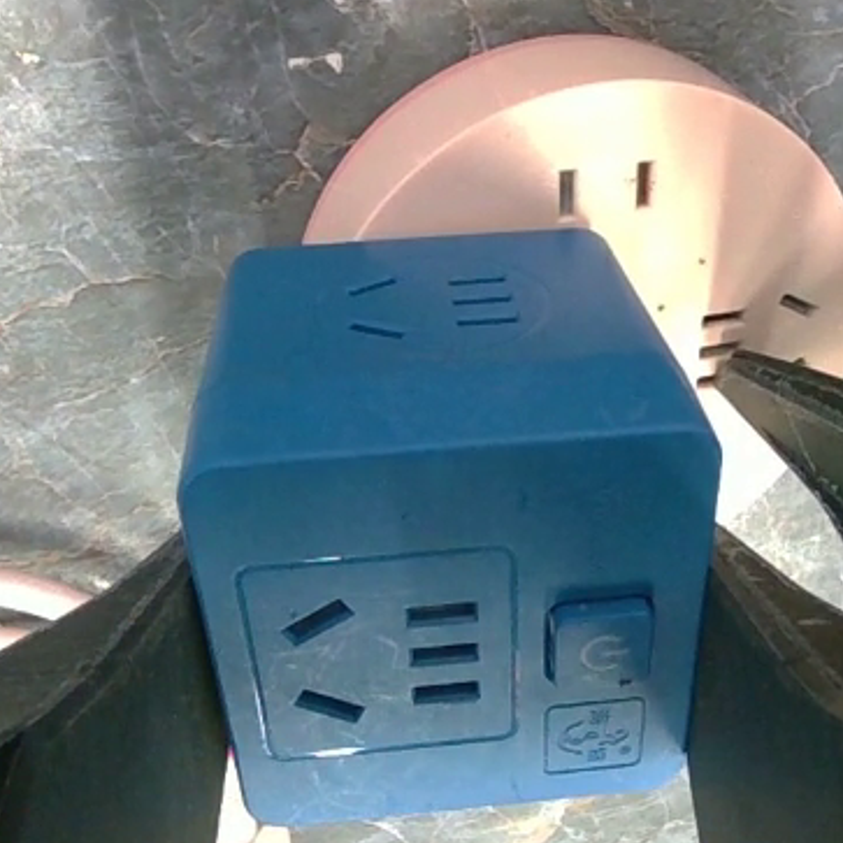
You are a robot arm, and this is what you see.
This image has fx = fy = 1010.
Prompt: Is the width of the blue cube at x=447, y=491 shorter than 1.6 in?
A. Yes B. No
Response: B

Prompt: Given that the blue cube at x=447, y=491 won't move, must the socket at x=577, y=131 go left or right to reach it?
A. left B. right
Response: A

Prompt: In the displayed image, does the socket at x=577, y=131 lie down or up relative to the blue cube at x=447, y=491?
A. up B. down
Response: A

